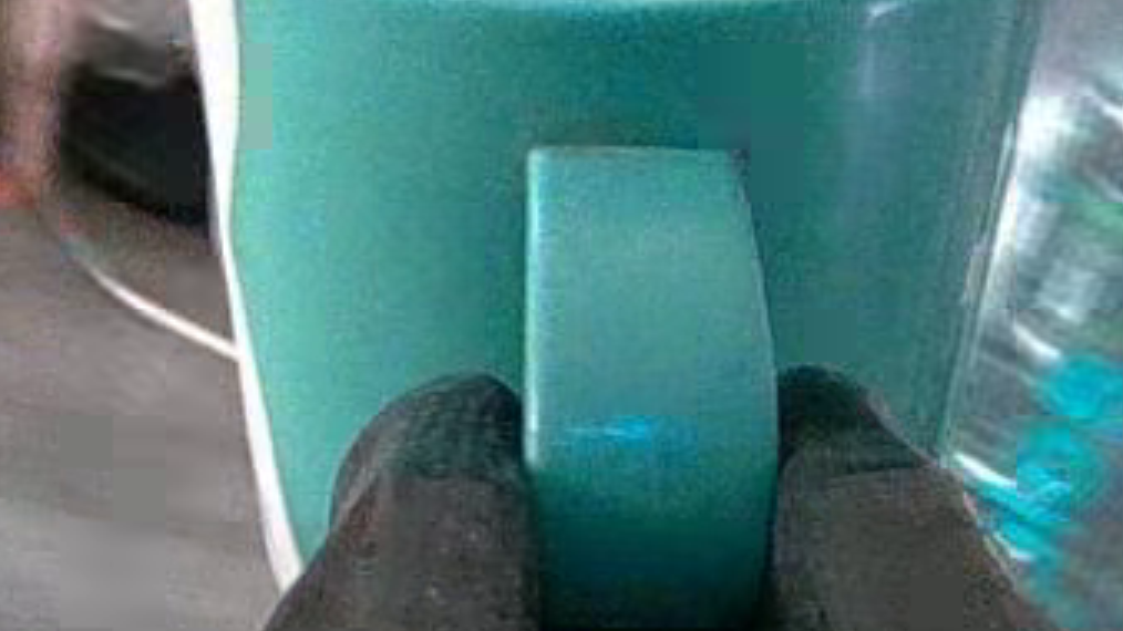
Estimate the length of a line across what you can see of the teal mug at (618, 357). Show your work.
Real size ≈ 7.1 cm
Edge pixels: (244, 363), (962, 353)
Apparent size = √((962 − 244)² + (363 − 353)²) = 718 px
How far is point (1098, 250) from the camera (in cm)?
27.0
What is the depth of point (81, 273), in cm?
50.6
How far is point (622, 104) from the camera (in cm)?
9.6
